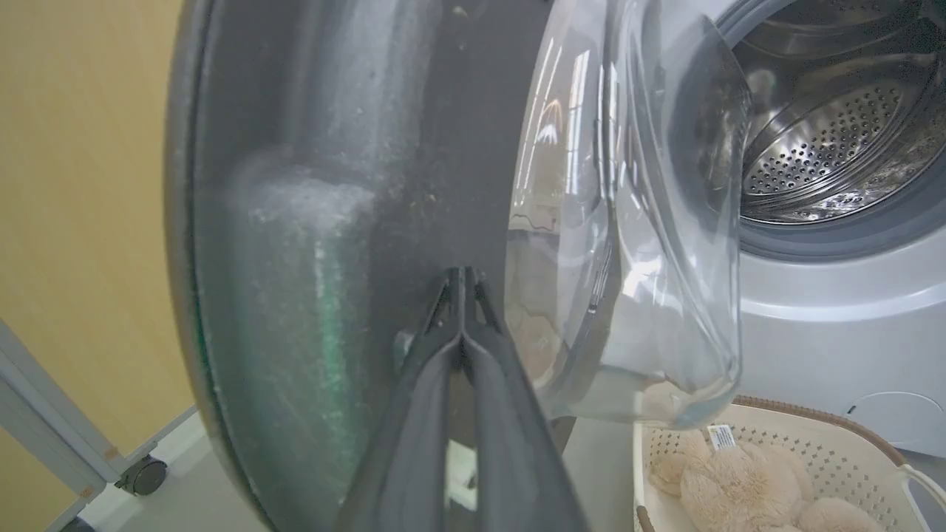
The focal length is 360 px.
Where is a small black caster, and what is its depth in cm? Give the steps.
Position in the image: (142, 475)
Edge pixels: (129, 492), (160, 460)
Apparent size = √((160 - 129)² + (492 - 460)²) = 45 px
Real size ≈ 7.1 cm
Distance from the camera = focal length · real size / apparent size = 360 · 7.1 / 45 = 56.8 cm
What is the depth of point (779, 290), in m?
0.469
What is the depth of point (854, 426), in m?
0.408
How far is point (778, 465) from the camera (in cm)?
41.5
